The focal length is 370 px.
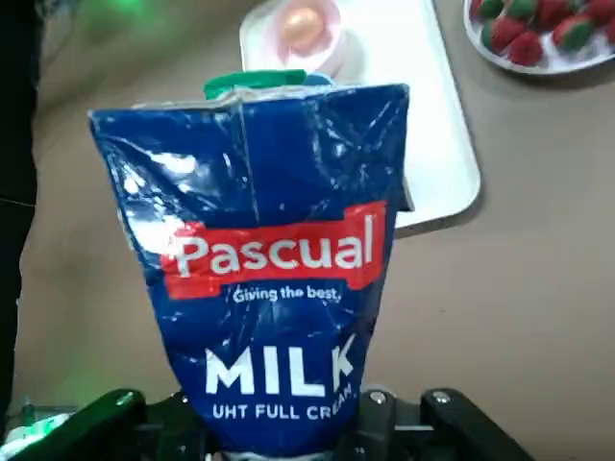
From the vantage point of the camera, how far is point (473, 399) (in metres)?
0.354

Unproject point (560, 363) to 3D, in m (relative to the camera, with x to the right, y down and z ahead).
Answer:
(0.224, 0.117, 0.328)

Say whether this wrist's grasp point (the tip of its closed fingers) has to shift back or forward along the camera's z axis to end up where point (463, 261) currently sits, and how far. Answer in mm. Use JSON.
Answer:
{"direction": "forward", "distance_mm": 223}

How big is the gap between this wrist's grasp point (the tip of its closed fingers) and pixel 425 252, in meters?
0.277

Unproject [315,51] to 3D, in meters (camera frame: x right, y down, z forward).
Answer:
(0.009, -0.243, 0.498)

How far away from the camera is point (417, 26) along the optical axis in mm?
430

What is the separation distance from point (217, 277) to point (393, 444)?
62mm

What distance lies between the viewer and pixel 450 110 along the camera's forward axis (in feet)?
1.302

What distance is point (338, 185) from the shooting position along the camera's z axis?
0.228ft

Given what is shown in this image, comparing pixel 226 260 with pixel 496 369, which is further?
pixel 496 369

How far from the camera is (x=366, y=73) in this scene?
45.7 centimetres

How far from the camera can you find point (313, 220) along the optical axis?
7.1 centimetres

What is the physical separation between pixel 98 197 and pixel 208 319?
0.698m

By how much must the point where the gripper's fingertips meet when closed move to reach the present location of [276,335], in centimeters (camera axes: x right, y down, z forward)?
(0.2, -3.3, -7.8)

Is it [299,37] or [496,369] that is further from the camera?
[299,37]

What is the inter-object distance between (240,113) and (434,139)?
375 mm

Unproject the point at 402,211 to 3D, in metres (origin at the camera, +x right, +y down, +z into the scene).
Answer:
(0.102, -0.022, 0.408)

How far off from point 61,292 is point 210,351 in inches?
29.09

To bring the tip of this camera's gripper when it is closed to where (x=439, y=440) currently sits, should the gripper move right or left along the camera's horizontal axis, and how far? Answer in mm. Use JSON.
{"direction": "right", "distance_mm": 40}

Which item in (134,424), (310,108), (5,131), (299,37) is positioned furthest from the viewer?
(5,131)

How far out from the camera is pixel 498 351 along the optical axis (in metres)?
0.352

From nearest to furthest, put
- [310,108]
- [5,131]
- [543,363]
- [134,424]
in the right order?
[310,108] → [134,424] → [543,363] → [5,131]

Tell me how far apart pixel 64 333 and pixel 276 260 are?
29.05 inches

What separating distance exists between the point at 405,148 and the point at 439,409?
0.223ft

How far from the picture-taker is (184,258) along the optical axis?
2.99 inches

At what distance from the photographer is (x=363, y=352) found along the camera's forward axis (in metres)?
0.086

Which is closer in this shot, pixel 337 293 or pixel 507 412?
pixel 337 293
